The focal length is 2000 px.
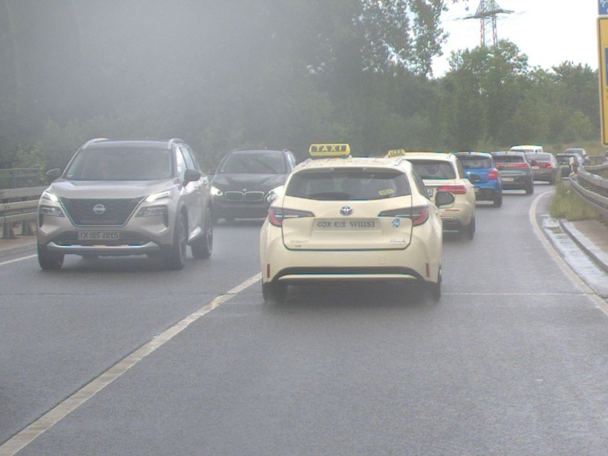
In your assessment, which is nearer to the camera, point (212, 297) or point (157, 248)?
point (212, 297)

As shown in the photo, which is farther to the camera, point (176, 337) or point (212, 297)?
point (212, 297)

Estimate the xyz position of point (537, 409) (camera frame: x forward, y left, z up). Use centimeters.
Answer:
(1172, -137, -106)

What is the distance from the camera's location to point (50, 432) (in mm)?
10938

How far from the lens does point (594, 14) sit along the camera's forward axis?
2694 inches

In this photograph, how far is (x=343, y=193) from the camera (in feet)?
64.7

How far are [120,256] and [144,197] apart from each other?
0.82 meters

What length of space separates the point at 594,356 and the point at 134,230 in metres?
12.2

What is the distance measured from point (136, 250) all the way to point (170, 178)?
137 cm

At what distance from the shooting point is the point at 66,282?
75.8ft

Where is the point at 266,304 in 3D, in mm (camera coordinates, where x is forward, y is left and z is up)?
(19473, 366, -739)

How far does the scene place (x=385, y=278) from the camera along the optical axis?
18.5m

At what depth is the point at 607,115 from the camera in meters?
68.7

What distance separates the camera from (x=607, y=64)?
68520 mm

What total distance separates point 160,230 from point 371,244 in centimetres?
767

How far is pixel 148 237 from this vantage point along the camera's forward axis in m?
25.7

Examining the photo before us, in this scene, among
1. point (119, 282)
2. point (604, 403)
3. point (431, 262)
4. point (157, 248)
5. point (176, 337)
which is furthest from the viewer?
point (157, 248)

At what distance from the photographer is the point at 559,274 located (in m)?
24.3

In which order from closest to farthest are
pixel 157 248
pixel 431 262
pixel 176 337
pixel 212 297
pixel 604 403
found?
pixel 604 403
pixel 176 337
pixel 431 262
pixel 212 297
pixel 157 248

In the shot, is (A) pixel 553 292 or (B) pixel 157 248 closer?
(A) pixel 553 292

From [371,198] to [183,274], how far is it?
6267mm

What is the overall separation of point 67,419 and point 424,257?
7.57 metres

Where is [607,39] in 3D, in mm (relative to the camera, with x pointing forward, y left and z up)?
(68392, -10461, 6450)
